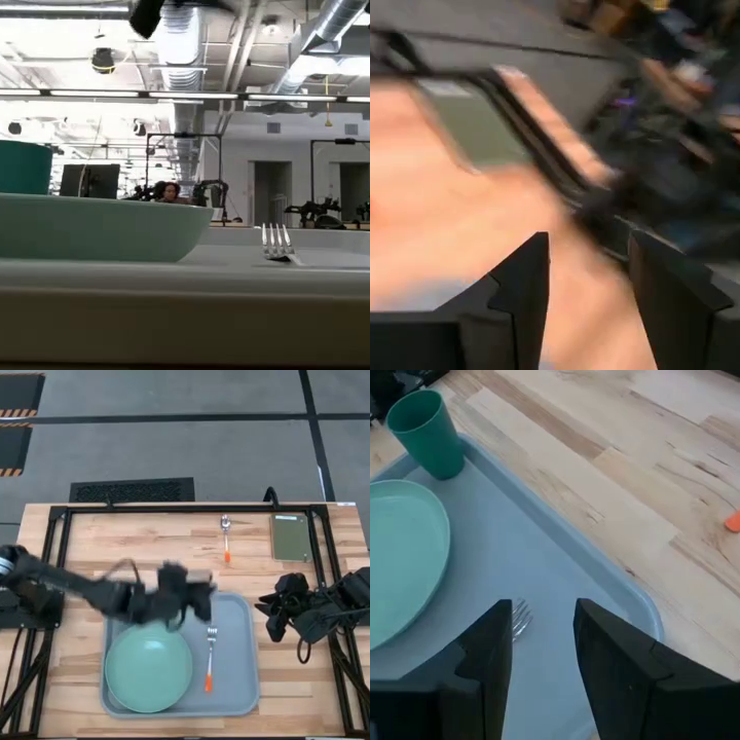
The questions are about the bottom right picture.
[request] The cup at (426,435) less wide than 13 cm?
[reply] Yes
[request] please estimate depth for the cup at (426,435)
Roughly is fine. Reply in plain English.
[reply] The cup at (426,435) appears at a camera distance of 41 cm.
